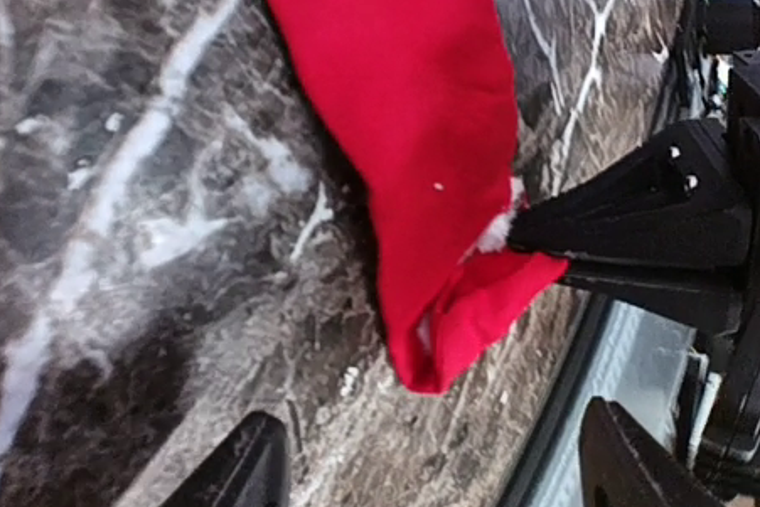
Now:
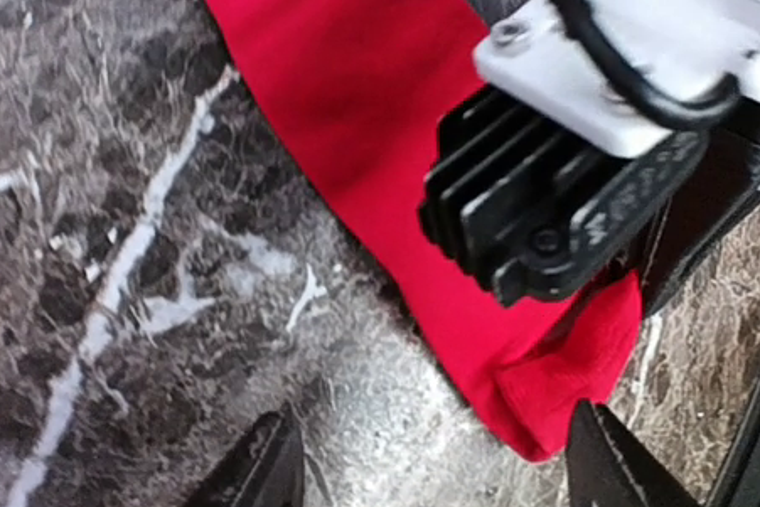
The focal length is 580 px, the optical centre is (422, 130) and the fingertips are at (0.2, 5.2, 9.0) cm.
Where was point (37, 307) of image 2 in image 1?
out of view
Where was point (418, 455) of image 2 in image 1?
[373, 390]
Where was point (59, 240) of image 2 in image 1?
[33, 123]
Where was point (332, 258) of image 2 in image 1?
[343, 177]
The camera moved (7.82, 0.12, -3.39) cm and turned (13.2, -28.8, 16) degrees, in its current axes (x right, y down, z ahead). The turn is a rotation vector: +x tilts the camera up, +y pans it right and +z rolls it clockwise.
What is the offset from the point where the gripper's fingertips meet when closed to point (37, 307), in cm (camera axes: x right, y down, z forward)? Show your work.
Match in image 1: out of view, so can't triangulate
Depth ≈ 11.6 cm
Right of the camera ≈ -9.4 cm
Down from the camera ≈ 4.3 cm
Offset = (right, down, depth) - fingertips = (-9.4, 4.3, 11.6) - (0.2, 5.2, 9.0) = (-9.6, -0.9, 2.6) cm
If I closed now, would that point be between the fingertips? no
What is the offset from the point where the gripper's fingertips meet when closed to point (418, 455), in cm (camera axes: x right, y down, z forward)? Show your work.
Match in image 1: (373, 390)
Lens distortion: large, but it mostly cancels out here
Without the rotation = (373, 390) rotated by (-13.2, 28.8, -16) degrees = (821, 583)
Parallax in x = 821 - 418 = 403 px
Pixels from centre = 821 - 422 = 399 px
Depth = (focal length · move right - pixels from centre · move ahead) / parallax = (580 · 7.82 - 399 · (-3.39)) / 403 = (4535.6 - (-1352.61)) / 403 = 5888.21 / 403 = 14.6 cm
Right of the camera ≈ -0.1 cm
Down from the camera ≈ 9.2 cm
Offset = (right, down, depth) - fingertips = (-0.1, 9.2, 14.6) - (0.2, 5.2, 9.0) = (-0.3, 4.0, 5.6) cm
If I closed now, would that point be between the fingertips? no
